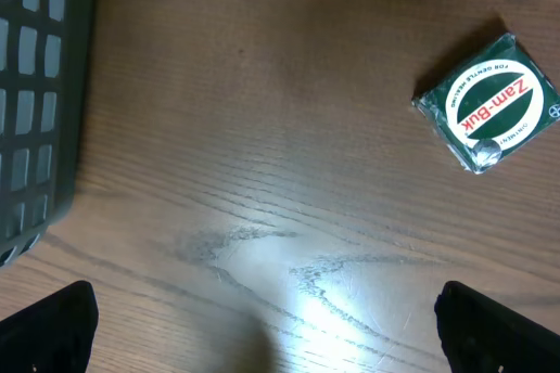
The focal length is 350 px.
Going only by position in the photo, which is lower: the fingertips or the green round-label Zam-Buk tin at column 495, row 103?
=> the fingertips
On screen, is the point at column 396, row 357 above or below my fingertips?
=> below
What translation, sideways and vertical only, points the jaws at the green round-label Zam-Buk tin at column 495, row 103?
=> 0.143 metres right; 0.019 metres up
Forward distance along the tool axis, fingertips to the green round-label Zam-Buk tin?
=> 0.143 metres
